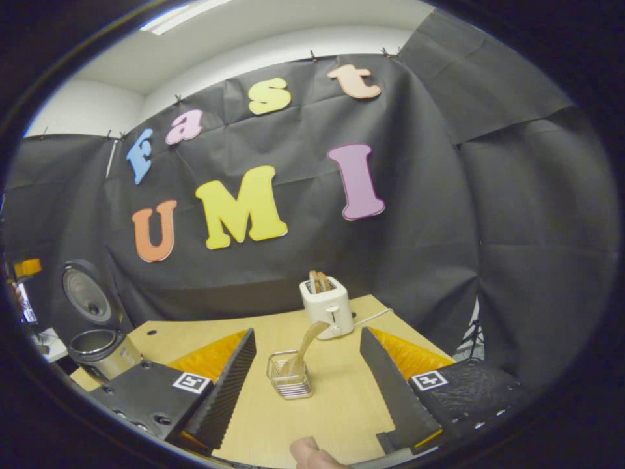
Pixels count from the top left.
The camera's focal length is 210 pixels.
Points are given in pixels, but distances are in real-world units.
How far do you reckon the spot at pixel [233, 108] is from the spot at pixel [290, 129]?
34.6 cm.
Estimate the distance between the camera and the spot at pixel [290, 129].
79.4 cm.
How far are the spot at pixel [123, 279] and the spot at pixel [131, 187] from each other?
61.0 cm.
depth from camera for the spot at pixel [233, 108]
81.3 cm.
